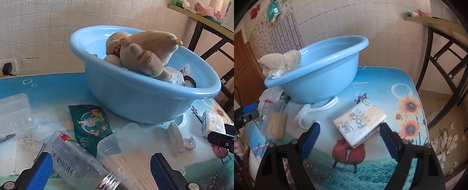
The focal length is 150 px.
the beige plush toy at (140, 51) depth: 0.137 m.
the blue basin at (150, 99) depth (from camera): 0.175 m.
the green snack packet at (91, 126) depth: 0.192 m.
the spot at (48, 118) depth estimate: 0.201 m.
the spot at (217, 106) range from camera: 0.339 m.
